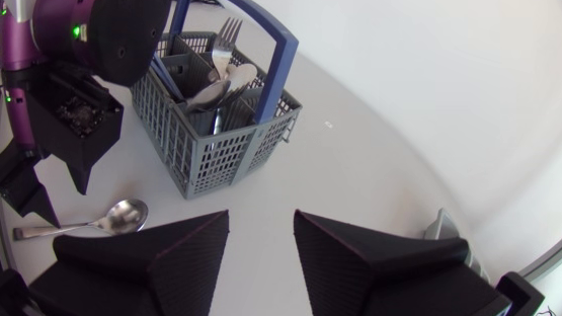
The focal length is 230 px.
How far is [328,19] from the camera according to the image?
66.2cm

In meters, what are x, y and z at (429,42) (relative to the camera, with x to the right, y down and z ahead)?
(0.443, -0.334, 0.507)

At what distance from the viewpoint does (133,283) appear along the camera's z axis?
0.138 feet

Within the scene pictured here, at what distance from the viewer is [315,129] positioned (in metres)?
0.48

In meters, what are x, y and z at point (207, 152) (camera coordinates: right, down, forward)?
(-0.069, -0.005, 0.207)

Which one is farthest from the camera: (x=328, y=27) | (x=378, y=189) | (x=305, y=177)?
(x=328, y=27)

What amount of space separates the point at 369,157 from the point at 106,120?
50.2cm

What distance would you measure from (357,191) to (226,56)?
0.32 meters

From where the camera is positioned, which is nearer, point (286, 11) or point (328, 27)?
point (328, 27)

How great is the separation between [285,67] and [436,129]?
63.5cm

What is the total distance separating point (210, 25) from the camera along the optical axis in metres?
0.66

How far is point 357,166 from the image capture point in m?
0.46

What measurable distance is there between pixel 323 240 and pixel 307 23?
80.4 cm

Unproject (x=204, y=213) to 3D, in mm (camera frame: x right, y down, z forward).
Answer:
(-93, 68, 265)

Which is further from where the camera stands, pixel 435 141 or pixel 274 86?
pixel 435 141

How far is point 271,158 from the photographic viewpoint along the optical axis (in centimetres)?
37.3

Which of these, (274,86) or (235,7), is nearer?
(274,86)

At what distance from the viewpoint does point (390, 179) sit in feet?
1.60

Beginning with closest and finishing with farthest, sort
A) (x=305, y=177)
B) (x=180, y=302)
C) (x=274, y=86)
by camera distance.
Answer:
(x=180, y=302)
(x=274, y=86)
(x=305, y=177)

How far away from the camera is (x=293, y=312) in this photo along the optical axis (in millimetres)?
227

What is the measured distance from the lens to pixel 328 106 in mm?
576

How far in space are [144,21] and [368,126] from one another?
0.61 meters

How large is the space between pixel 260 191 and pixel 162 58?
0.749 feet
